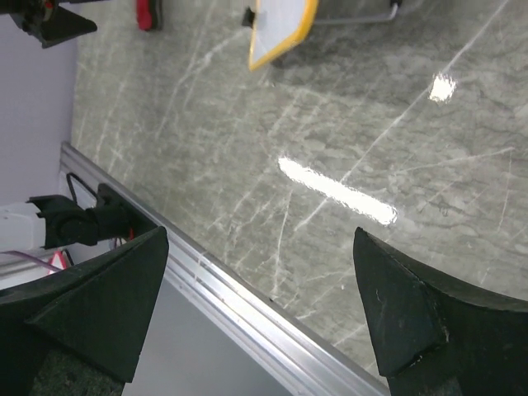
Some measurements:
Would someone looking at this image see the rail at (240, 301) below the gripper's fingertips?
yes

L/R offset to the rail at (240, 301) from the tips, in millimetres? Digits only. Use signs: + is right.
-38

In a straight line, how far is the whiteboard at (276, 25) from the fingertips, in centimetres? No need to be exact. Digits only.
19

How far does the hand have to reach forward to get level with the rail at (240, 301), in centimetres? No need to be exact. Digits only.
10

